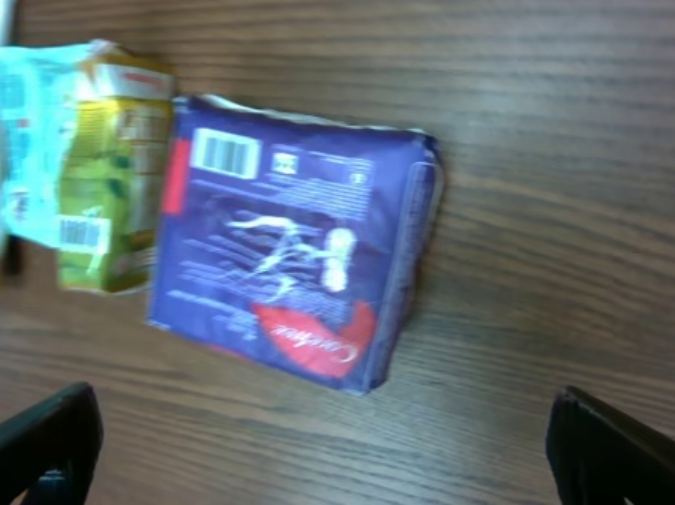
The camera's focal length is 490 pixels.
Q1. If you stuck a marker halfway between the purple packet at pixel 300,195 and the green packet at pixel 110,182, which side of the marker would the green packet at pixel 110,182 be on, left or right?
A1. Left.

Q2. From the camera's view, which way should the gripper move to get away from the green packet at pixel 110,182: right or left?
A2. Right.

